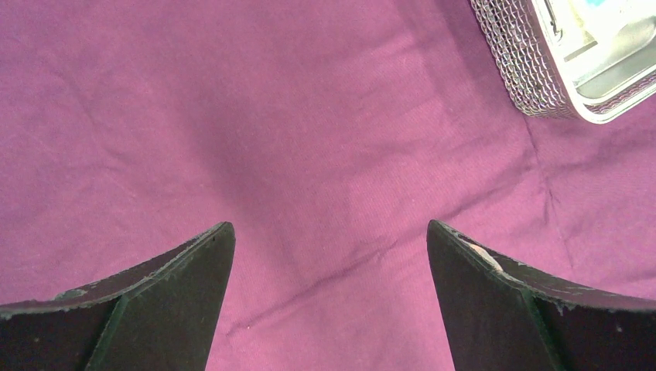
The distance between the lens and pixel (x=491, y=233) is 30.4 centimeters.
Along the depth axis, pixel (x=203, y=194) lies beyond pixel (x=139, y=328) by 18.0 centimeters.
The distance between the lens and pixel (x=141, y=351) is 7.7 centimeters.
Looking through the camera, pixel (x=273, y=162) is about 26.2 centimeters away.
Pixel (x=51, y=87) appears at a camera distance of 22.9 centimeters.
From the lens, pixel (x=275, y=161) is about 26.2 centimeters away.
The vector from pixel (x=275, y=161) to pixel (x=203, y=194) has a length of 6.0 centimeters.
